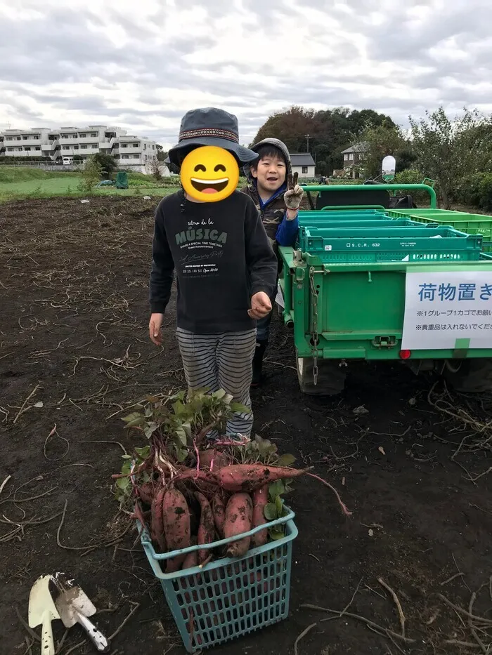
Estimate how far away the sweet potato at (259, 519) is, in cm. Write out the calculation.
Edge pixels: (260, 487), (259, 546)
Actual span ≈ 22.4 cm
Apparent span = √((260 − 259)² + (546 − 487)²) = 59 px
Focal length ≈ 440 px
Distance from the camera = focal length × actual span ÷ apparent span = 440 × 22.4 ÷ 59 = 167.1 cm
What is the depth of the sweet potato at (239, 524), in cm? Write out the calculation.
Edge pixels: (239, 492), (235, 556)
Actual span ≈ 23.7 cm
Apparent span = √((239 − 235)² + (556 − 492)²) = 64 px
Distance from the camera = focal length × actual span ÷ apparent span = 440 × 23.7 ÷ 64 = 162.9 cm
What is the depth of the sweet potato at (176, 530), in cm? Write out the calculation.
Edge pixels: (173, 488), (178, 569)
Actual span ≈ 29.4 cm
Apparent span = √((178 − 173)² + (569 − 488)²) = 81 px
Distance from the camera = focal length × actual span ÷ apparent span = 440 × 29.4 ÷ 81 = 159.7 cm
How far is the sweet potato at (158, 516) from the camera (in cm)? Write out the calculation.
Edge pixels: (158, 488), (158, 551)
Actual span ≈ 23.1 cm
Apparent span = 551 − 488 = 63 px
Distance from the camera = focal length × actual span ÷ apparent span = 440 × 23.1 ÷ 63 = 161.3 cm
